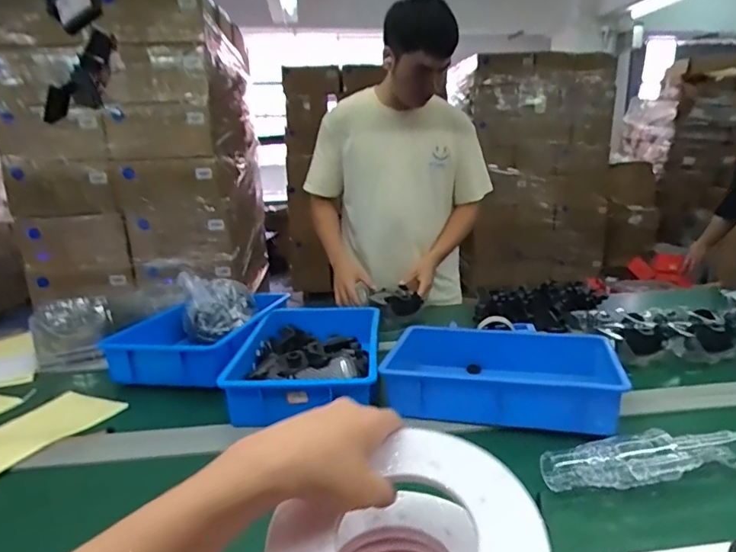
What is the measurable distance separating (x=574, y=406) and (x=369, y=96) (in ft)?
3.308

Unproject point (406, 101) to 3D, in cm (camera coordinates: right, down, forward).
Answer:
(10.9, -48.8, 142.2)

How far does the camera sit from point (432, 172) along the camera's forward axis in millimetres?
1535

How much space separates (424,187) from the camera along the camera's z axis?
1.570 m

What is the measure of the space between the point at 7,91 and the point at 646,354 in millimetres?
2202

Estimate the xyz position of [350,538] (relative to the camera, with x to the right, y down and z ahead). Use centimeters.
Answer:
(-1.6, 23.3, 45.1)

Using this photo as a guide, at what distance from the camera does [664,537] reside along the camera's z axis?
66.3 centimetres

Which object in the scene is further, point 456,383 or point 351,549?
point 456,383

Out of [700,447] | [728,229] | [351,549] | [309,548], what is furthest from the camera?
[728,229]

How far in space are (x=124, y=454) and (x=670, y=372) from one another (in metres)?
1.079

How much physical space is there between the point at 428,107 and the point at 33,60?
1.295 meters

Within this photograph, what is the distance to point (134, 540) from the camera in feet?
0.981

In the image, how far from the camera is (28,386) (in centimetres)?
110.4

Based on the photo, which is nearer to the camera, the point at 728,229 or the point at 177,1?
the point at 177,1

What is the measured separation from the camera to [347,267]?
155.6 centimetres

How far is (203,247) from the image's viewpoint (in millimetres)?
2348

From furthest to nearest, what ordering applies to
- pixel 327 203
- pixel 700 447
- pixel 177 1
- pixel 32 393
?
pixel 177 1 → pixel 327 203 → pixel 32 393 → pixel 700 447

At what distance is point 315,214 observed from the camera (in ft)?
5.136

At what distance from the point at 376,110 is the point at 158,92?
1077mm

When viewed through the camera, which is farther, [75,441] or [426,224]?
[426,224]

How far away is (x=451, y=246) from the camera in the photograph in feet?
5.162

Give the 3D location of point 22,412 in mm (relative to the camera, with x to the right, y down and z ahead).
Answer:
(-674, 265, 1017)

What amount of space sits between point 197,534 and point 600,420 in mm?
733
